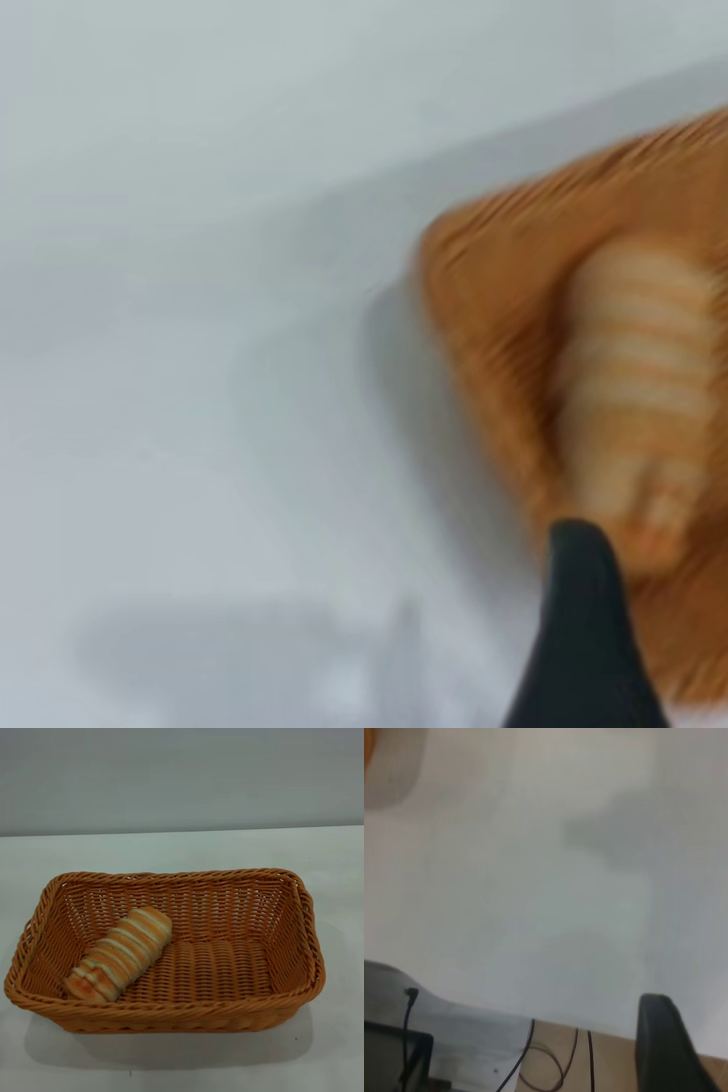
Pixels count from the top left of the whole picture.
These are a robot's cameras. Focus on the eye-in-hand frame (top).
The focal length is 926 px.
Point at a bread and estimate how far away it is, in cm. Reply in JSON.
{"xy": [637, 387], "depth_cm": 37.5}
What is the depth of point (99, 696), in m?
0.363
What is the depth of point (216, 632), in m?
0.377
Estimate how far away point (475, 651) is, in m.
0.395
